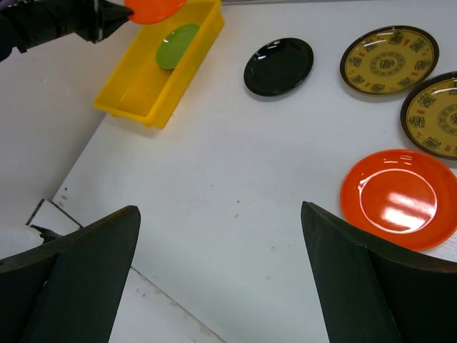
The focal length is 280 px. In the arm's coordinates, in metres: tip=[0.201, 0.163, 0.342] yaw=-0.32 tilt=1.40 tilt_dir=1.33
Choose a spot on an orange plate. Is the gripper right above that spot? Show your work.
Orange plate: at (398, 194)
Where the gripper would land: (322, 284)
Error right in the image ≈ 0.127 m
Error up in the image ≈ 0.112 m
Image right, in the arm's axes = (cos(yaw), sin(yaw)) = (cos(-0.32), sin(-0.32)) = (0.949, -0.315)
Image up, in the arm's axes = (-sin(yaw), cos(yaw)) = (0.315, 0.949)
Move = error right × image right + error up × image up = 0.127 × (0.949, -0.315) + 0.112 × (0.315, 0.949) = (0.156, 0.066) m
Target = tip + move = (0.201, 0.163) + (0.156, 0.066) = (0.357, 0.229) m
Distance to move = √(0.156² + 0.066²) = 0.169 m
Lined up (within 0.02 m)? 0.169 ≥ 0.02, so no
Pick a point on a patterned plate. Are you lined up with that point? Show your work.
Patterned plate: at (429, 110)
Where the gripper would land: (322, 284)
Error right in the image ≈ 0.202 m
Error up in the image ≈ 0.236 m
Image right, in the arm's axes = (cos(yaw), sin(yaw)) = (cos(-0.32), sin(-0.32)) = (0.949, -0.315)
Image up, in the arm's axes = (-sin(yaw), cos(yaw)) = (0.315, 0.949)
Move = error right × image right + error up × image up = 0.202 × (0.949, -0.315) + 0.236 × (0.315, 0.949) = (0.266, 0.160) m
Target = tip + move = (0.201, 0.163) + (0.266, 0.160) = (0.467, 0.323) m
Distance to move = √(0.266² + 0.160²) = 0.310 m
Lined up (within 0.02 m)? 0.310 ≥ 0.02, so no
